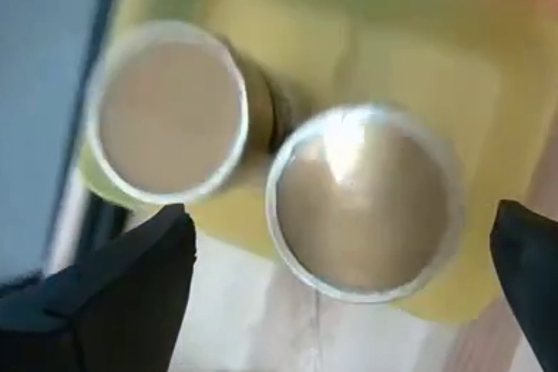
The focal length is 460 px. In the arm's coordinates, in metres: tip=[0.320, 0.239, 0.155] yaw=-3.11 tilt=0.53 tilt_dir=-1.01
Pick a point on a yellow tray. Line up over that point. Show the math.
Yellow tray: pixel (510, 71)
Going straight down, the gripper lands at: (369, 219)
Error right in the picture ≈ 0.059 m
Error up in the picture ≈ 0.072 m
Picture right, in the arm's axes = (cos(yaw), sin(yaw)) = (cos(-3.11), sin(-3.11)) = (-1.000, -0.032)
Picture up, in the arm's axes = (-sin(yaw), cos(yaw)) = (0.032, -1.000)
Move = error right * picture right + error up * picture up = 0.059 * (-1.000, -0.032) + 0.072 * (0.032, -1.000) = (-0.057, -0.074) m
Goal = tip + move = (0.320, 0.239) + (-0.057, -0.074) = (0.263, 0.165) m
Length of the move = sqrt((-0.057)^2 + (-0.074)^2) = 0.093 m
Lined up before the move (within 0.02 m)? 0.093 >= 0.02, so no
